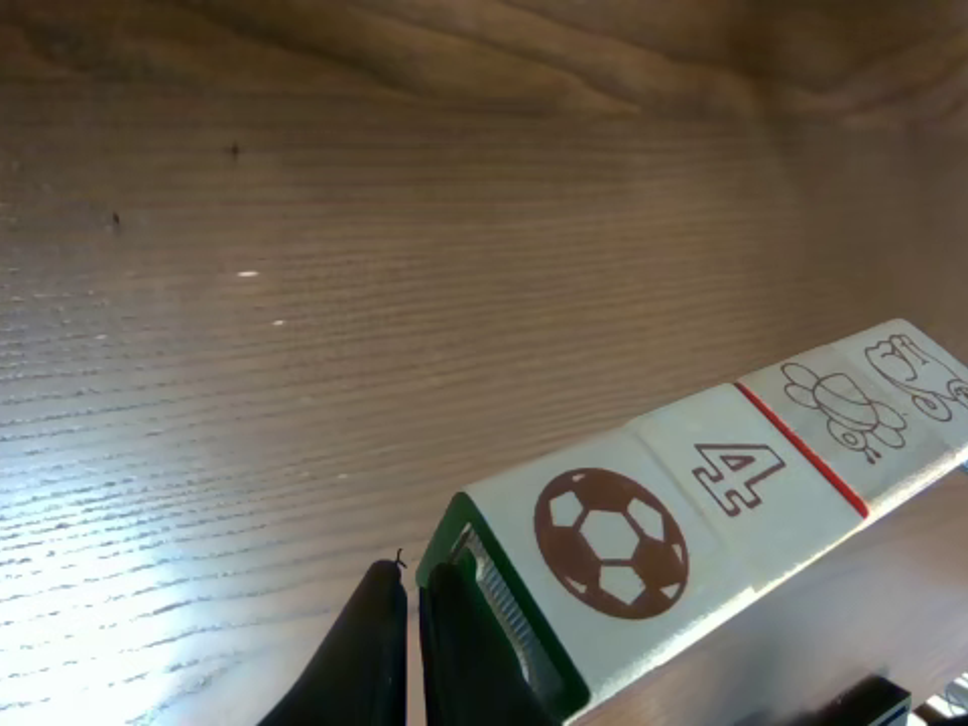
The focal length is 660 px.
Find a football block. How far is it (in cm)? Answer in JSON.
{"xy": [642, 531], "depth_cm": 8.6}
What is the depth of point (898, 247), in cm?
37.7
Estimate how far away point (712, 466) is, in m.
0.097
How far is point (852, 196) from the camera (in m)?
0.343
